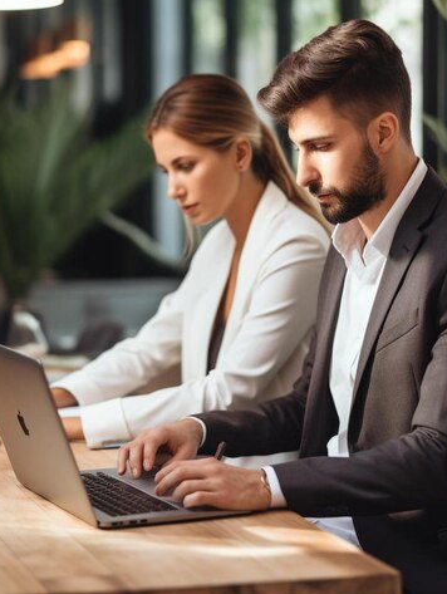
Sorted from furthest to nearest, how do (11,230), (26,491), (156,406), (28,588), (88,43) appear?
1. (88,43)
2. (11,230)
3. (156,406)
4. (26,491)
5. (28,588)

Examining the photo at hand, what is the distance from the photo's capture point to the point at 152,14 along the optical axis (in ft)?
29.7

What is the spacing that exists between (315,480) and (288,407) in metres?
0.56

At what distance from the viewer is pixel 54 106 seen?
742 centimetres

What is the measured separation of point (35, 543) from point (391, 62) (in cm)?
100

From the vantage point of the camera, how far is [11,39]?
12809 millimetres

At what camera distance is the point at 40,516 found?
1.97m

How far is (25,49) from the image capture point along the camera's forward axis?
11384mm

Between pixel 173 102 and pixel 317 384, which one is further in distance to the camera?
pixel 173 102

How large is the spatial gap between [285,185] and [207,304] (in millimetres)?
346

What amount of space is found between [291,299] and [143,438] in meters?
0.79

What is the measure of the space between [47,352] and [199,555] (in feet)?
7.55

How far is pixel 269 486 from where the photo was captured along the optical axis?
6.49 ft

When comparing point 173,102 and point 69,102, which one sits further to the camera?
point 69,102

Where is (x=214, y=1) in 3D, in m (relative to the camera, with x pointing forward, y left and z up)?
(7.89, 0.06, 1.76)

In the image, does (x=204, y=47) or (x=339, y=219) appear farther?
(x=204, y=47)

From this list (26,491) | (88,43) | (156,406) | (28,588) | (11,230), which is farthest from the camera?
(88,43)

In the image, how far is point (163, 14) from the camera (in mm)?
8879

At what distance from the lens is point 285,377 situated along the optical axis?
292 cm

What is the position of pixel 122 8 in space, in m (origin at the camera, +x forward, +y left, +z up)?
(9.43, 0.72, 2.05)

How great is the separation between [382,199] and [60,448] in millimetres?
725

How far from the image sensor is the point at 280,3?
22.5 feet

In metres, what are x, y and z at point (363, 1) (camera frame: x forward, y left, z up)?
(5.97, -0.63, 1.33)
